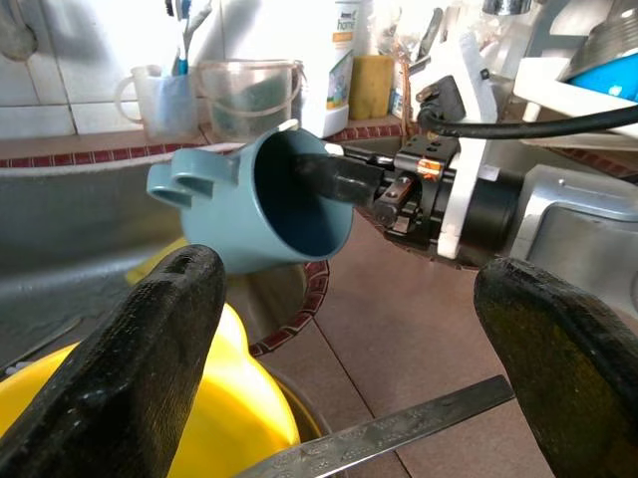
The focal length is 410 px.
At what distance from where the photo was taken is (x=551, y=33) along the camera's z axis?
679mm

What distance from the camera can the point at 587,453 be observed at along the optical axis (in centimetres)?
6.4

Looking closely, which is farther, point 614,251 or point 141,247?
point 141,247

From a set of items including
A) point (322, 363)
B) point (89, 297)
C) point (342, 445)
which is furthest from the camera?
point (89, 297)

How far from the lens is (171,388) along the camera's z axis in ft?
0.23

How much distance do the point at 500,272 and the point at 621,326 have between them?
29 millimetres

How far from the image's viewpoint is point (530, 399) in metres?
0.08

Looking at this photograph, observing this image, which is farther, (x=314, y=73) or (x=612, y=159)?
(x=612, y=159)

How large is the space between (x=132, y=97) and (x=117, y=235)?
0.589ft

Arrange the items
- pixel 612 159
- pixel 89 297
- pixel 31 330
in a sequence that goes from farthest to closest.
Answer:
1. pixel 612 159
2. pixel 89 297
3. pixel 31 330

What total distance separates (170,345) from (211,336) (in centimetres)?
2.4

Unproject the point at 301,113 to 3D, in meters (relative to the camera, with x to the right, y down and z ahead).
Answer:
(-0.032, -0.170, 0.543)

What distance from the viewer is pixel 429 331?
0.895 feet

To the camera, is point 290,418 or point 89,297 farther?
point 89,297

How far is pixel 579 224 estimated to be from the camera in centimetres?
17.9

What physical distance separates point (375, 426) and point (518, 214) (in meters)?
0.12

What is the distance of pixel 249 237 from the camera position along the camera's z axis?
8.01 inches

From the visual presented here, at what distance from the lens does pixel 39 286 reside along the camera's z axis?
0.47 meters

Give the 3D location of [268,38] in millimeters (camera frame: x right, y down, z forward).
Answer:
(-79, -280, 555)

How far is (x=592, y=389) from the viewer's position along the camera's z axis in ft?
0.20

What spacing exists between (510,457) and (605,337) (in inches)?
7.16

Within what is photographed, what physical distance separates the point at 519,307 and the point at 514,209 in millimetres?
125

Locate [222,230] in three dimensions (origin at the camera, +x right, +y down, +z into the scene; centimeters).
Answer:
(-5.4, -0.4, 21.2)
